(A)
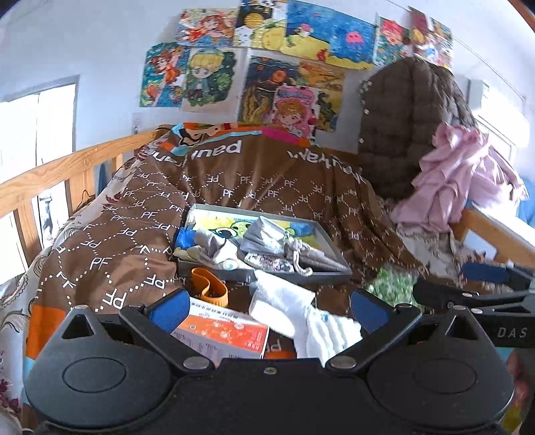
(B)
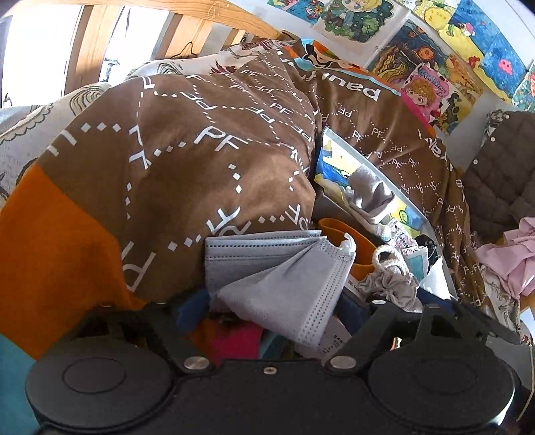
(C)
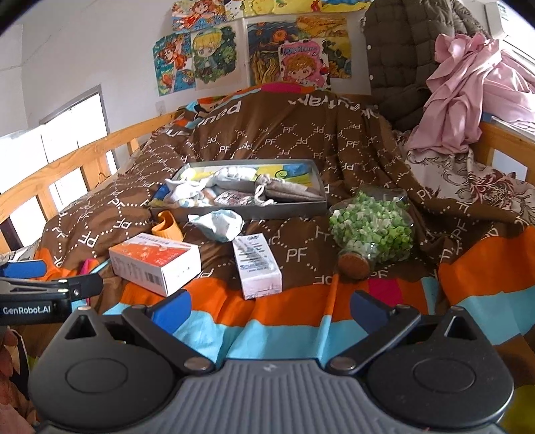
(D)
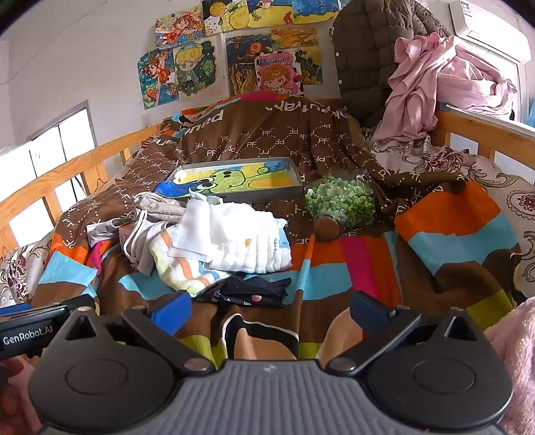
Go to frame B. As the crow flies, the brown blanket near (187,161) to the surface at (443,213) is 26.8 inches.
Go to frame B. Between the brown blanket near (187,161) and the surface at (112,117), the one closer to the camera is the surface at (112,117).
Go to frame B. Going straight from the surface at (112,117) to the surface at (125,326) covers 4.3 inches.
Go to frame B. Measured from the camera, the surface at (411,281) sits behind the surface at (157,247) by 2.5 inches.
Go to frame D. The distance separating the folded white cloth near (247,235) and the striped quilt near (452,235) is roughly 11.8 inches.
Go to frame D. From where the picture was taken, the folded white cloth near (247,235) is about 13.8 inches away.
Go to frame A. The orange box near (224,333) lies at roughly 11.2 inches from the camera.
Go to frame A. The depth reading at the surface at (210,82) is 42.9 inches.
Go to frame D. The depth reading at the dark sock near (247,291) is 11.4 inches.
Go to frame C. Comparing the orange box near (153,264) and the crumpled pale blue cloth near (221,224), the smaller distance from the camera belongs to the orange box.
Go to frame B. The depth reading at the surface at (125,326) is 2.9 inches.
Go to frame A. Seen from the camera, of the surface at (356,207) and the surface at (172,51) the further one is the surface at (172,51).
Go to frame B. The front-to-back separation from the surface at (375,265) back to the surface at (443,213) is 15.0 inches.
